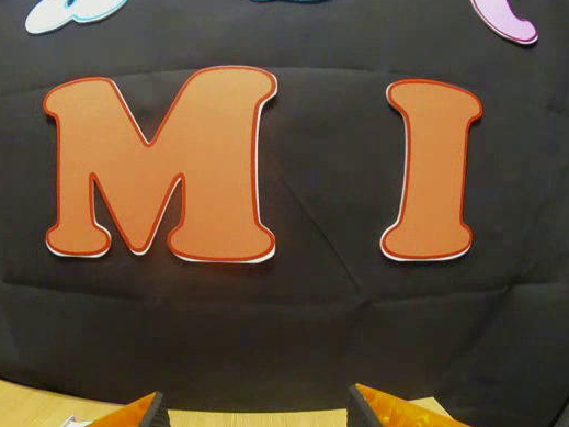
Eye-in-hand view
measured distance the spot at x=320, y=408 to the spot at x=216, y=242 (inches):
16.9
depth at the spot at x=251, y=21 (inches):
17.6
Euclidean the spot at x=177, y=391–the spot at x=64, y=261 (inches):
13.1
